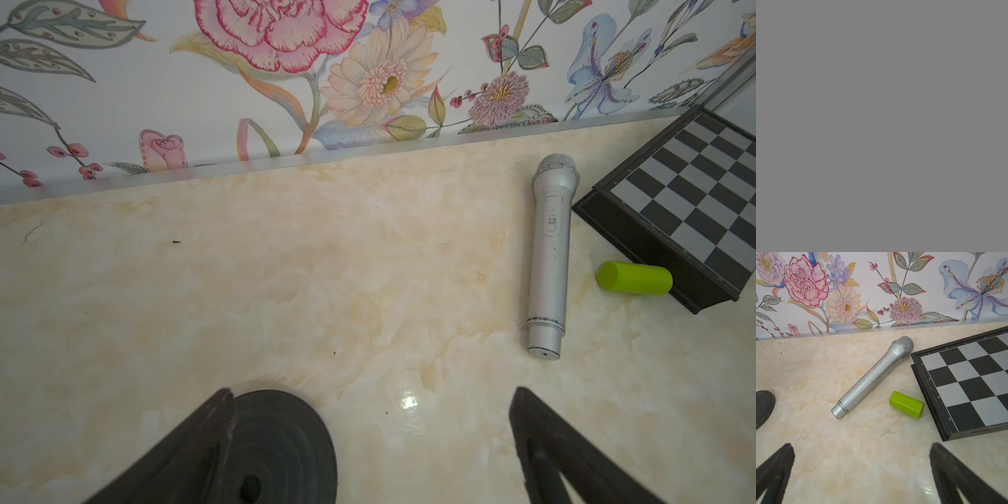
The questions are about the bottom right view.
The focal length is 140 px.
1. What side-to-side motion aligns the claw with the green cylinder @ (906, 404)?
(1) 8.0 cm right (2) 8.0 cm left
(1) 8.0 cm right
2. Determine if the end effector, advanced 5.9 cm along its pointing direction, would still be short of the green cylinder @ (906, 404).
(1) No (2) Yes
(2) Yes
